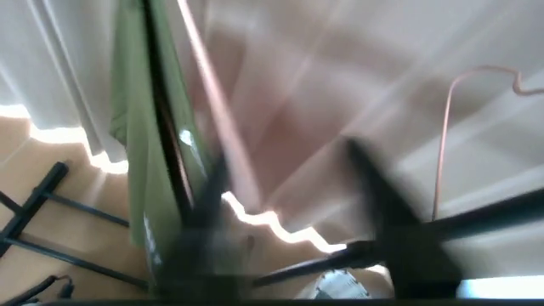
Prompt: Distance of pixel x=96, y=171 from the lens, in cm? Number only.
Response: 95.5

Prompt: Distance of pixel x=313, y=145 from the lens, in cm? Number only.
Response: 65.5

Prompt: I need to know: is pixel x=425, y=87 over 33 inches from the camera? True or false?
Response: false

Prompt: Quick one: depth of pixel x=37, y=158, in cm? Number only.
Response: 90.9

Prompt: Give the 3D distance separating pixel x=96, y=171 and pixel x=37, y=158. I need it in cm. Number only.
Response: 18.1

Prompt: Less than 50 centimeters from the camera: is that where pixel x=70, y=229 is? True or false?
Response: false

